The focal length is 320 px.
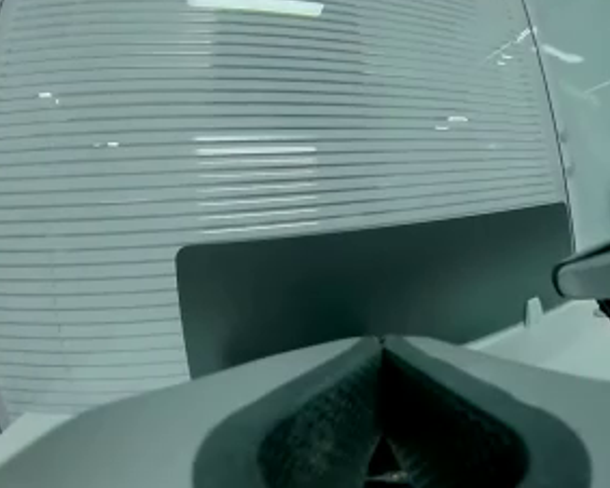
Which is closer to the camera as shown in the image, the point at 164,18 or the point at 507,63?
the point at 164,18

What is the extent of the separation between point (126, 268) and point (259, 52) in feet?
1.313

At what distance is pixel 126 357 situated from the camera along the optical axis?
1.622ft

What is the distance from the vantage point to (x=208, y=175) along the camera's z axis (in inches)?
19.63

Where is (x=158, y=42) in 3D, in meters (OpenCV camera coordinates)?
(-0.256, -0.312, 0.466)

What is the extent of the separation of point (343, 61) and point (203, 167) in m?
0.306

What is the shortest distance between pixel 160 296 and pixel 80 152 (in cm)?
24.9

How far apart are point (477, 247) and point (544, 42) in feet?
2.098

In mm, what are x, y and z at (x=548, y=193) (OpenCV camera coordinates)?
(570, -101, 625)

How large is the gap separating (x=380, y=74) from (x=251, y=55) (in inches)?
9.38

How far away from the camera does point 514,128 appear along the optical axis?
601 mm

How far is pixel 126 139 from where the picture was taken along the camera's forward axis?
0.475 metres

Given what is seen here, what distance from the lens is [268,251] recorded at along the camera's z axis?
1.623 feet

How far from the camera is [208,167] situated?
0.498 metres

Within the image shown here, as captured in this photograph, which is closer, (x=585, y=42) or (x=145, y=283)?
(x=145, y=283)

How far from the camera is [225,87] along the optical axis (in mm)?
491

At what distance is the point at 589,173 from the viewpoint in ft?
2.149

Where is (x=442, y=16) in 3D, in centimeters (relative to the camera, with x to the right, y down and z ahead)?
(28.5, -49.5, 55.3)

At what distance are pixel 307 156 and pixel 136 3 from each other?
401 millimetres

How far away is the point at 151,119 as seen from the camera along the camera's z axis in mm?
478

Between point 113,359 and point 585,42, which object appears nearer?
point 113,359
